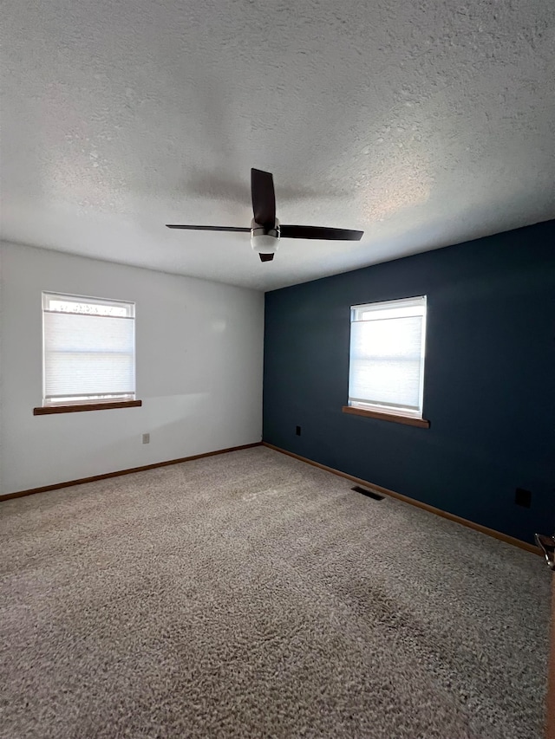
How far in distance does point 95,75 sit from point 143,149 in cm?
39

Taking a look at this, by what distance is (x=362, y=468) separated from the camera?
11.1 feet

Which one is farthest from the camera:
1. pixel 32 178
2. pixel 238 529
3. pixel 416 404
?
pixel 416 404

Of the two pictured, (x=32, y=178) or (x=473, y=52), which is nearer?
(x=473, y=52)

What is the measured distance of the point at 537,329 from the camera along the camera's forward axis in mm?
2236

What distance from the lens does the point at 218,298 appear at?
420 centimetres

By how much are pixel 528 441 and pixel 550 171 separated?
181cm

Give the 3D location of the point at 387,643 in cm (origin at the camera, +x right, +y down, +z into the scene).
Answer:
(55, 137, 147)

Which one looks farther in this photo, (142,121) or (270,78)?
(142,121)

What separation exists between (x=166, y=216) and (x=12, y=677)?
2.66 meters

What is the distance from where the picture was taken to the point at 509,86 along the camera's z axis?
3.59ft

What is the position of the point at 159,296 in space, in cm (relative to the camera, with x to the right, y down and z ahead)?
(-148, -91, 368)

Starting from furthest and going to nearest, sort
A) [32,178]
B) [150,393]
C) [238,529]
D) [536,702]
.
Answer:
[150,393], [238,529], [32,178], [536,702]

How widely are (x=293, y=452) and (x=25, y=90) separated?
13.2ft

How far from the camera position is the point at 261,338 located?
474 cm

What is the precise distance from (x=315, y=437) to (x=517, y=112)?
339cm

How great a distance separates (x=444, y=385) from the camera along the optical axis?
2.72m

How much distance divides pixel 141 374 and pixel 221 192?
8.10 ft

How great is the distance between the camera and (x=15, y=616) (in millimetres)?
1578

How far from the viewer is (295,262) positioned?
10.4 feet

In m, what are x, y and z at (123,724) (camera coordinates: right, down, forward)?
(-0.58, 1.35, 1.12)

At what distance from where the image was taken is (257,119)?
129 centimetres
